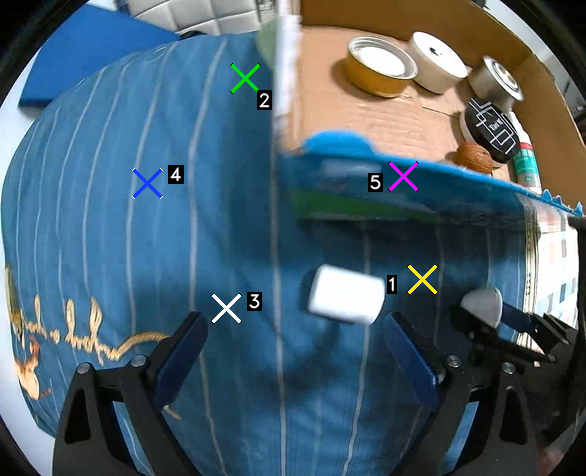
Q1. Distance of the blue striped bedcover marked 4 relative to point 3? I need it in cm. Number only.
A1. 12.3

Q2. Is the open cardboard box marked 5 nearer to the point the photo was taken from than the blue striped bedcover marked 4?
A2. yes

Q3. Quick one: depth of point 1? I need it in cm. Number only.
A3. 15.1

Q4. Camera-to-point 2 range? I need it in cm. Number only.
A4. 15.8

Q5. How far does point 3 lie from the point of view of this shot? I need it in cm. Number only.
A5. 15.2

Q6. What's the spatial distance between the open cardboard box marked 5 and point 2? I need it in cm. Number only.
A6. 18.5

